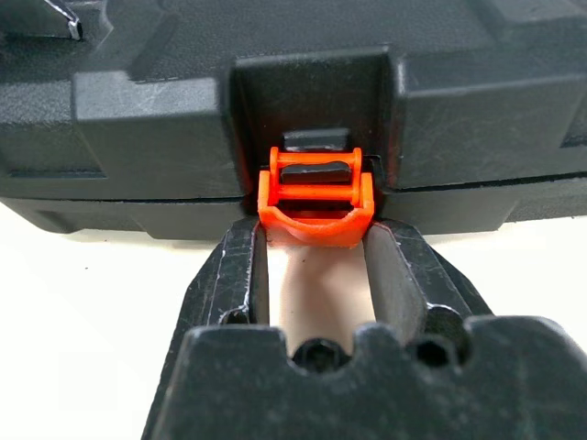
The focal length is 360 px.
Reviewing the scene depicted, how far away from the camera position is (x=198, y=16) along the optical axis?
0.10 metres

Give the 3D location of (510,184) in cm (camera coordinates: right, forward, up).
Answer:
(5.5, 9.0, 0.9)

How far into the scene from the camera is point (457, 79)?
7.4 cm

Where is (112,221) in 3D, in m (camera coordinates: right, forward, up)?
(-0.058, 0.119, -0.001)

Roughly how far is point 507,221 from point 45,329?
0.15 meters

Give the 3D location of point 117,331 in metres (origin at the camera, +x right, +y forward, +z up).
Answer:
(-0.053, 0.112, -0.035)

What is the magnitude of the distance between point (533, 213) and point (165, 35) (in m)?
0.12

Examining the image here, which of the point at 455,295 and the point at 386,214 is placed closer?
the point at 455,295

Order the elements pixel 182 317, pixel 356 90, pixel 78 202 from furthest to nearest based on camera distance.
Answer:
1. pixel 78 202
2. pixel 356 90
3. pixel 182 317

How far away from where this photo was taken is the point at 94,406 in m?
0.10

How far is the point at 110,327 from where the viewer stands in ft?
0.37

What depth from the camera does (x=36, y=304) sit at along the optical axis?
11.9cm

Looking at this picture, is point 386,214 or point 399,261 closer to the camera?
point 399,261

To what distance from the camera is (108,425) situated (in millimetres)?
97

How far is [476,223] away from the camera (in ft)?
0.35

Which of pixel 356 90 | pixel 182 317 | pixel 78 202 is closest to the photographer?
pixel 182 317

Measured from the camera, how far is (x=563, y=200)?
10.0 centimetres

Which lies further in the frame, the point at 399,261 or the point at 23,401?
the point at 23,401

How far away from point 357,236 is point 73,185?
8.1 cm

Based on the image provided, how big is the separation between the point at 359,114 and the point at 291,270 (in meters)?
0.06

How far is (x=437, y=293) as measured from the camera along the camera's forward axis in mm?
65

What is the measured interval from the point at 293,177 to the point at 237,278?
33 millimetres

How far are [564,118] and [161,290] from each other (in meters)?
0.12
